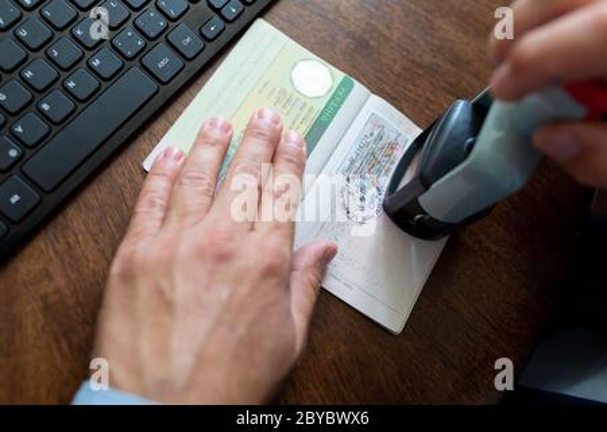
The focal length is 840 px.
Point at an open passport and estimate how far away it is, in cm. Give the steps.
Position in the image: (332, 155)
Opposite edges: (243, 37), (416, 299)
Size in pixels = sqrt((416 - 243)^2 + (299 - 37)^2) = 314 px
Actual size ≈ 19.5 cm
Distance = focal length * actual size / size in pixels = 840 * 19.5 / 314 = 52.2 cm
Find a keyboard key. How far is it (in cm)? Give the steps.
Position in the image: (89, 130)
Opposite edges: (33, 180), (147, 77)
Size in pixels = sqrt((147 - 33)^2 + (180 - 77)^2) = 154 px
Actual size ≈ 8.8 cm
Distance = focal length * actual size / size in pixels = 840 * 8.8 / 154 = 48.0 cm
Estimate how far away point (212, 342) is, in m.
0.458
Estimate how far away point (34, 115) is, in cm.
47.1
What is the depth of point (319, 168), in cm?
52.0
